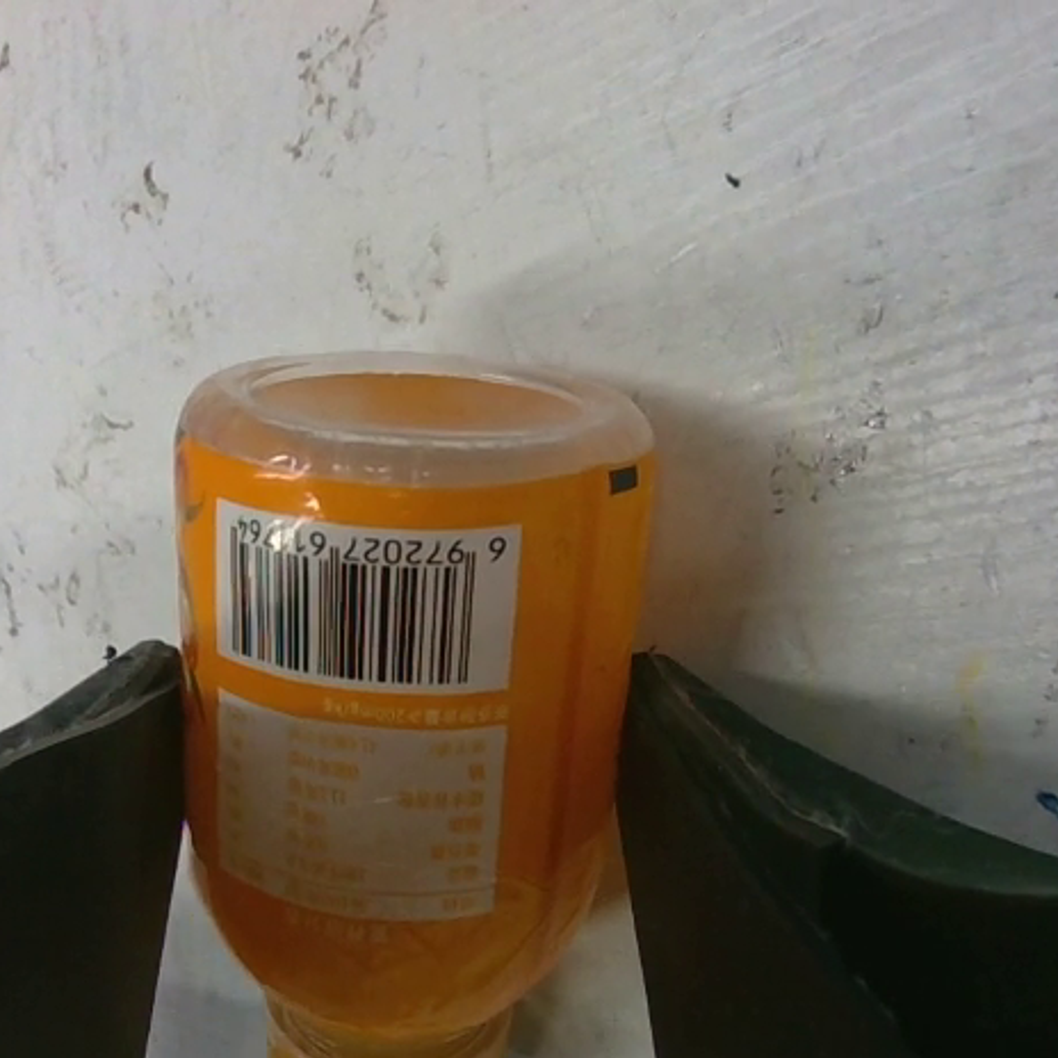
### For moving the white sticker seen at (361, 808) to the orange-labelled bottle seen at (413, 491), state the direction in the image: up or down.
Up

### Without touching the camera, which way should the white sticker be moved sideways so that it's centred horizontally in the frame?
Right

